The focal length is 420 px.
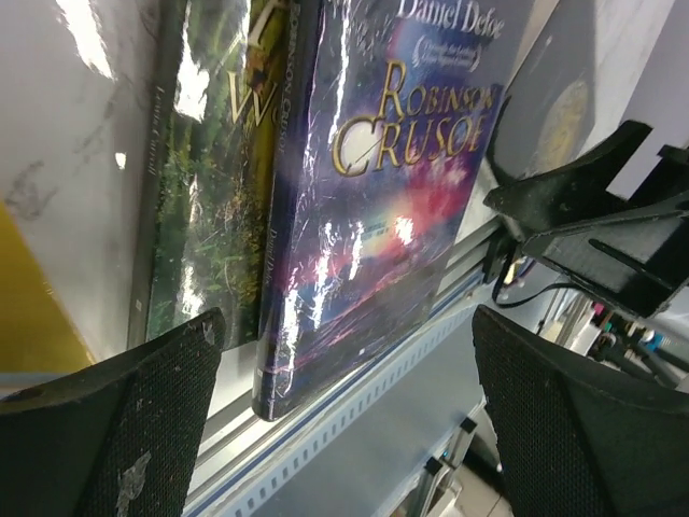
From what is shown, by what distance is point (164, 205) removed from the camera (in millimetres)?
143

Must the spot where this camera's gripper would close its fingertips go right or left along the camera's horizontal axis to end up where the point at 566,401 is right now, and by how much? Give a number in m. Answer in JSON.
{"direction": "right", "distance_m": 0.043}

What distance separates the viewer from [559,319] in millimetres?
1170

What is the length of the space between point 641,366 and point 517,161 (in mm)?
1269

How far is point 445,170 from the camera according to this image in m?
0.227

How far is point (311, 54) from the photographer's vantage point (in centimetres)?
13.3

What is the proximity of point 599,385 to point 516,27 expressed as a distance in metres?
0.199

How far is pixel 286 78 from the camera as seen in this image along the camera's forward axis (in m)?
0.140

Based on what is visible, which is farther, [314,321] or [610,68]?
[610,68]

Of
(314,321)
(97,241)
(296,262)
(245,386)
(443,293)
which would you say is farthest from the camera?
(443,293)

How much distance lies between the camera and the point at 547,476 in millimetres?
89

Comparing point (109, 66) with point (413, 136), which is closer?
point (109, 66)

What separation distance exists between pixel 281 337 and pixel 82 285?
3.23 inches

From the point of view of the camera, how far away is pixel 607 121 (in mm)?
565

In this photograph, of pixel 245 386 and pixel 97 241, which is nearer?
pixel 97 241

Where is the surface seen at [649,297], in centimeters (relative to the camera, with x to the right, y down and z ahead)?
(16.4, 2.1, 22.9)

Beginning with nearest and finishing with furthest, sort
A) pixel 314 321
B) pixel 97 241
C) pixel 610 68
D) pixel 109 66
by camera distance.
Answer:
pixel 109 66 < pixel 97 241 < pixel 314 321 < pixel 610 68

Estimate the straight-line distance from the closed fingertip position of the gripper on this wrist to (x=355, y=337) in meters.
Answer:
0.097

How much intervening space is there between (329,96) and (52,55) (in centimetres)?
8.0

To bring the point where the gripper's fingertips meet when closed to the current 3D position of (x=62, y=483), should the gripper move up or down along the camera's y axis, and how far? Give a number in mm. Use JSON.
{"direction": "down", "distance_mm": 17}

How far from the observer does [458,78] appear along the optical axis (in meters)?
0.194

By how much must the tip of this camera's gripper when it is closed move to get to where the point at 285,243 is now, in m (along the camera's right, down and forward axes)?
(-0.024, -0.025, 0.018)

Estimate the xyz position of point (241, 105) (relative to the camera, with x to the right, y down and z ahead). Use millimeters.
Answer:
(-37, -52, 142)

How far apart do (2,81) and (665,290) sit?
0.952 ft

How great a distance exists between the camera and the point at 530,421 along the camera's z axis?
0.097 m

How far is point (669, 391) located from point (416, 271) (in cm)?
18.9

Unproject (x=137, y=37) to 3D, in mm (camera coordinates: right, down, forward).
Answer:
(-63, -66, 124)
